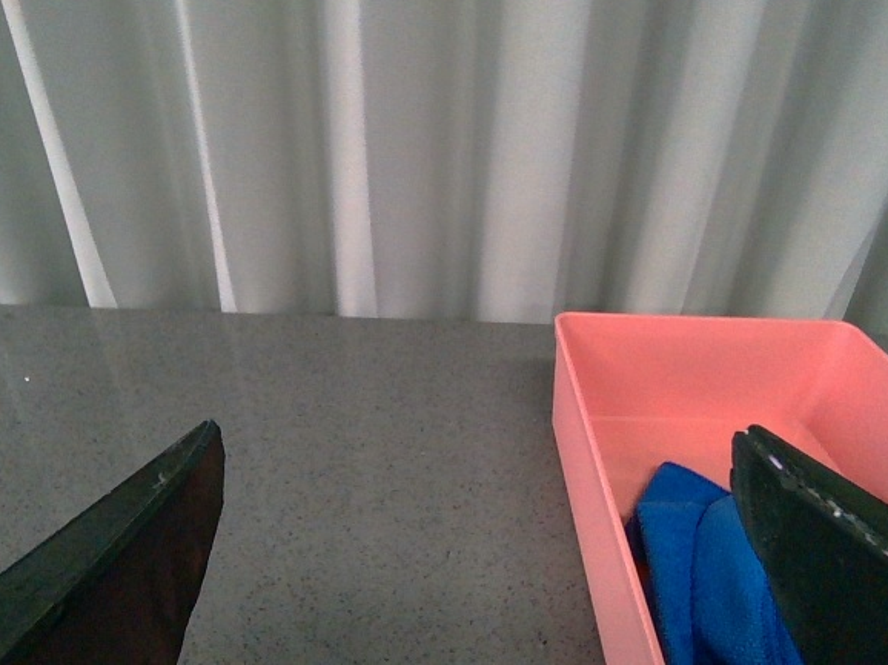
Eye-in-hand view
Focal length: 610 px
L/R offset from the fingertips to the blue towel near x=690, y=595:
0.14 metres to the right
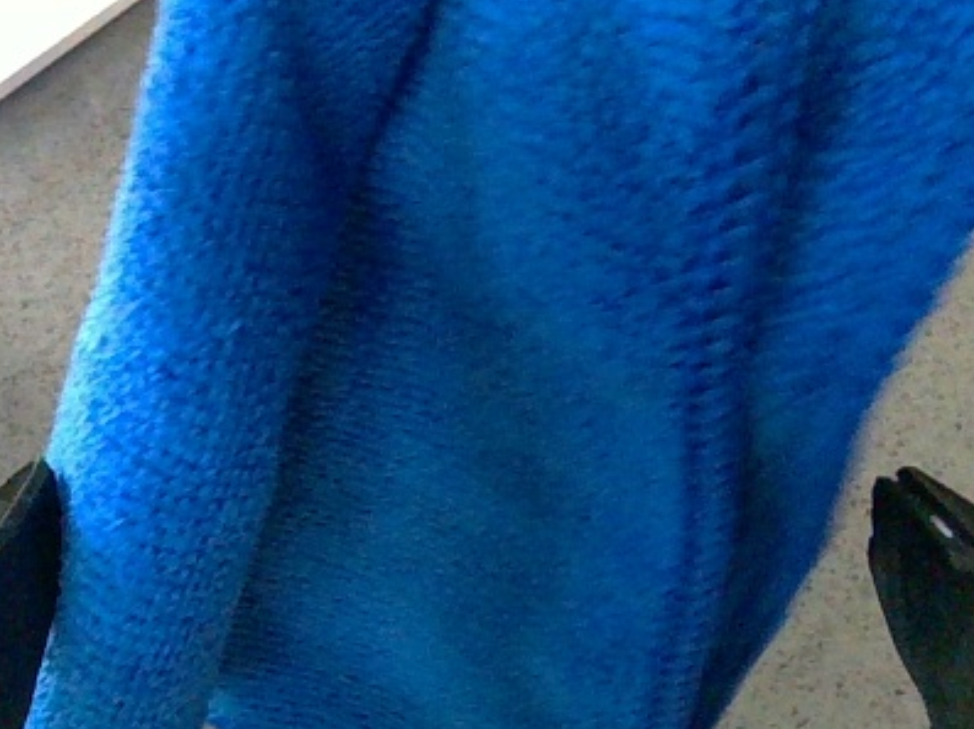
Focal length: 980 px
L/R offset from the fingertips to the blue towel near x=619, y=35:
0.01 metres to the right
